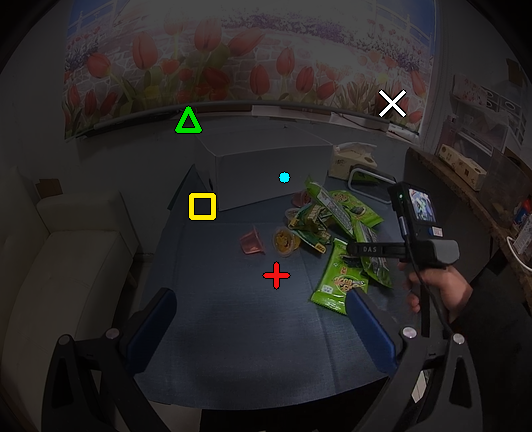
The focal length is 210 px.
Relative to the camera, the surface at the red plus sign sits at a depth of 30.4cm.
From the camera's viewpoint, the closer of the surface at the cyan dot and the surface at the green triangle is the surface at the cyan dot.
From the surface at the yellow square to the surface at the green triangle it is 37.2cm.
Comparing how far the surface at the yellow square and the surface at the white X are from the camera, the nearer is the surface at the yellow square.
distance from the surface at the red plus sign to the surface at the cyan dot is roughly 22.3cm
